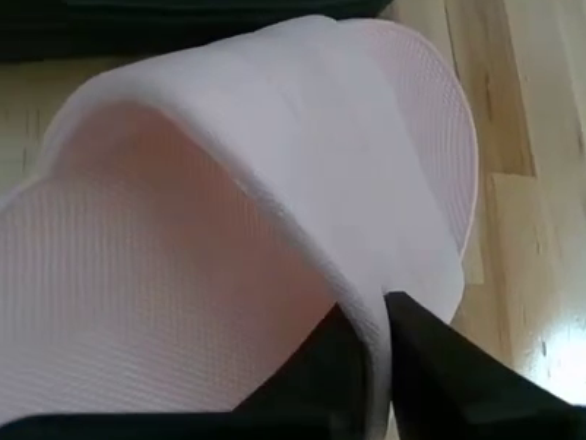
Tell me the distance from the camera to the spot at [29, 401]. Reply in plain English. The spot at [29, 401] lies at roughly 12.2 cm from the camera.
Tell which is farther away: the spot at [491, 101] or the spot at [27, 255]. Reply in plain English. For the spot at [491, 101] versus the spot at [27, 255], the deeper object is the spot at [491, 101].
The spot at [444, 326] and the spot at [19, 161]: which one is nearer to the camera? Reply in plain English. Measured from the camera, the closer of the spot at [444, 326] and the spot at [19, 161] is the spot at [444, 326].
Where along the depth axis is the spot at [278, 376], counting from the camera? Reply in plain English. Relative to the camera, the spot at [278, 376] sits at a depth of 6.7 cm.
Along the viewing direction, how far away is the spot at [88, 256]? Reply in plain English. Seen from the camera, the spot at [88, 256] lies at a depth of 13.2 cm.
How far is the spot at [278, 376] away from the spot at [19, 161]? Reply in plain English. In the real scene, the spot at [278, 376] and the spot at [19, 161] are separated by 10.1 cm, point to point.
